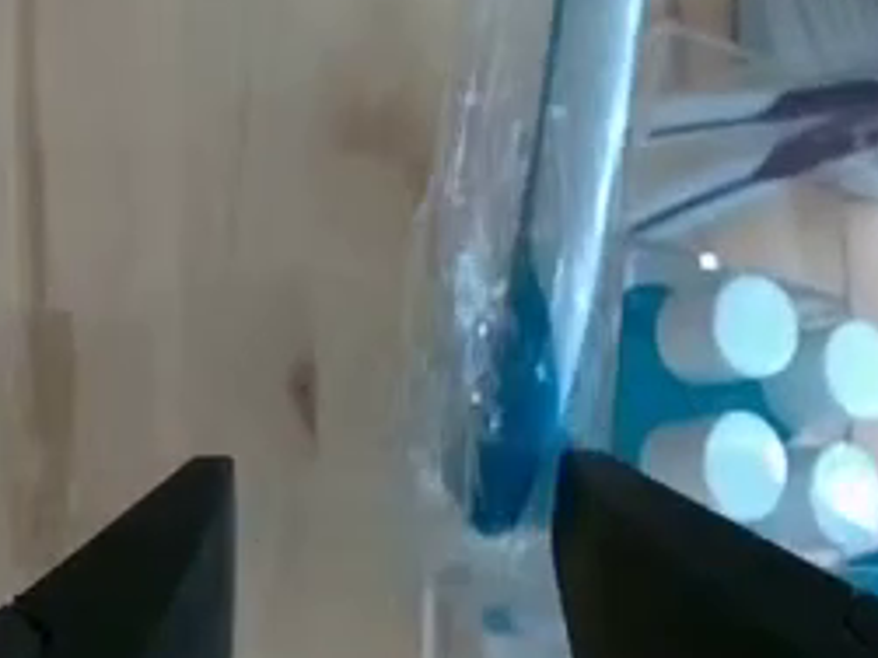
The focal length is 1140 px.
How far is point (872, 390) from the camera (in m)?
0.249
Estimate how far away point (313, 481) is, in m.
0.299
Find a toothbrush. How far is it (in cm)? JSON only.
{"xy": [582, 117], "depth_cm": 11.9}
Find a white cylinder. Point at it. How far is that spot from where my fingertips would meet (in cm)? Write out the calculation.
Where the fingertips would meet: pixel (420, 515), depth ≈ 10.9 cm
White cylinder: pixel (715, 456), depth ≈ 23.1 cm
Ahead = object depth − fingertip depth = 23.1 − 10.9 = 12.2 cm
Right of the fingertips ≈ 7.2 cm
Down from the fingertips ≈ 0.9 cm
Total distance = √(ahead² + right² + down²) = √(12.2² + 7.2² + 0.9²) = 14.2 cm
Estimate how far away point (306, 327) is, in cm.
30.7
